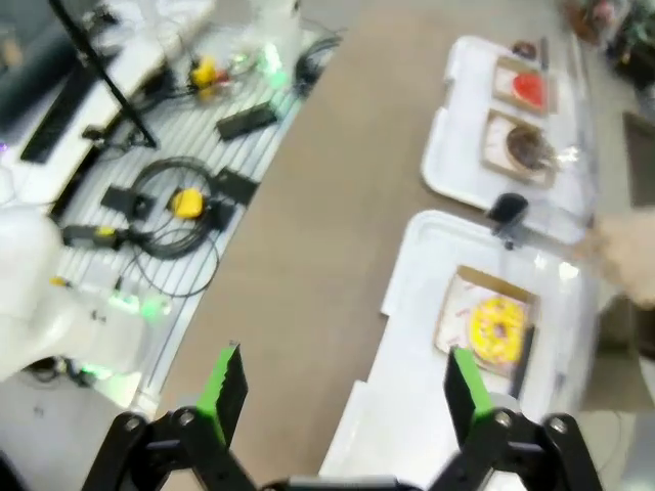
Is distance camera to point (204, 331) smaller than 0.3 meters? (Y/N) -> N
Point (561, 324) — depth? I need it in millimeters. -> 499 millimeters
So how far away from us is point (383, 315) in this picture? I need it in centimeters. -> 52.8 centimeters
